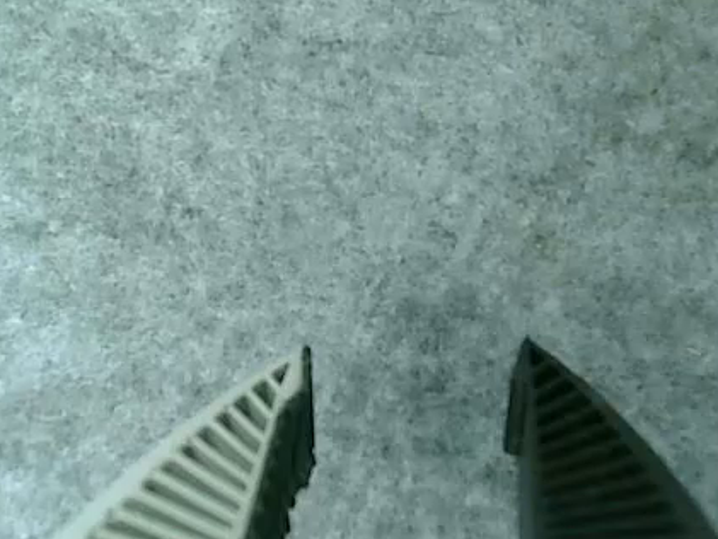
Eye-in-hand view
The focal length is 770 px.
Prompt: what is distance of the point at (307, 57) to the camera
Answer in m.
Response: 0.167 meters.

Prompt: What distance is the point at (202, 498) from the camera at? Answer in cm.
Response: 9.7 centimeters.

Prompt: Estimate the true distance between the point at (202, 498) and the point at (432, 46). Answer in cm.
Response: 11.0 centimeters.

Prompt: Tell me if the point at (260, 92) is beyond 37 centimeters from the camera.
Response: Nope.

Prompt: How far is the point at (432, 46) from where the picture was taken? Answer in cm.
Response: 16.7 centimeters.

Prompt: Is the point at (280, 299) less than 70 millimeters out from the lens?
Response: Nope.

